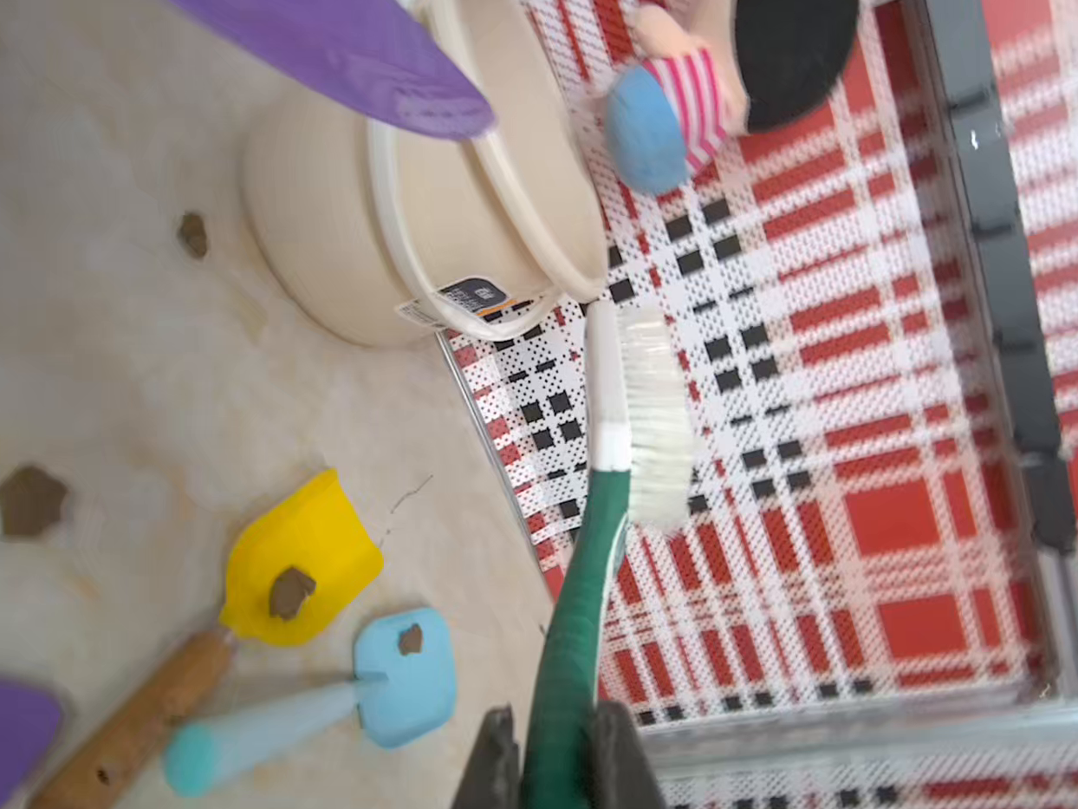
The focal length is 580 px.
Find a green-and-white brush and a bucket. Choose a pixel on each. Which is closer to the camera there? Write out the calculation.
Green-and-white brush: pixel (640, 439), depth ≈ 15.1 cm
Bucket: pixel (409, 229), depth ≈ 32.3 cm
Comparison: 15.1 < 32.3
Answer: green-and-white brush
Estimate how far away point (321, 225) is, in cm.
34.5
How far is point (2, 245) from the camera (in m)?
0.243
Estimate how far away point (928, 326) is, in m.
0.487
